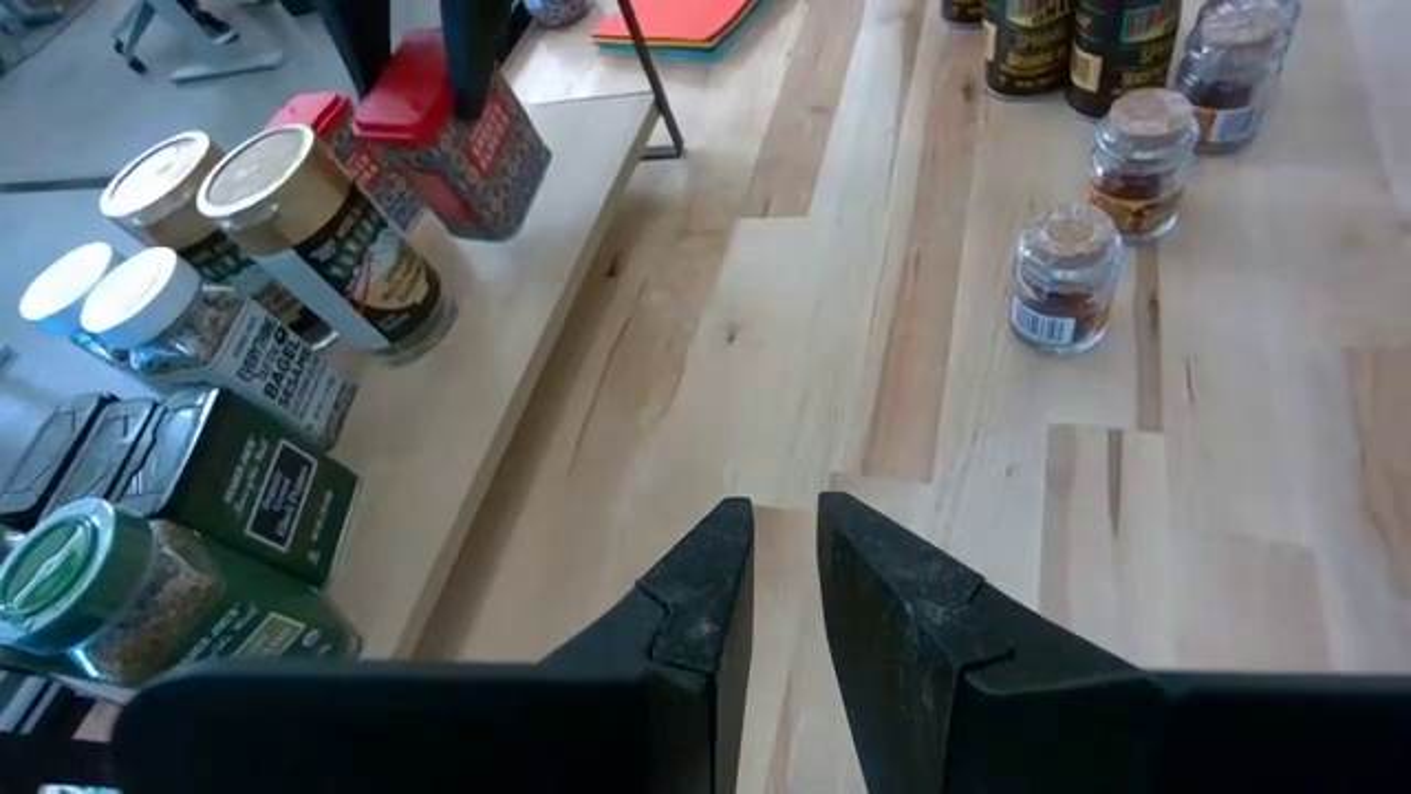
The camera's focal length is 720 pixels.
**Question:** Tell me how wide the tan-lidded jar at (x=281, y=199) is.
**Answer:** 5.3 centimetres

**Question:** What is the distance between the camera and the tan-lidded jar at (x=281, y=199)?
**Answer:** 29.2 centimetres

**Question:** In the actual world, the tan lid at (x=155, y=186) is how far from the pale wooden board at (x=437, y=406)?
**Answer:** 16.0 centimetres

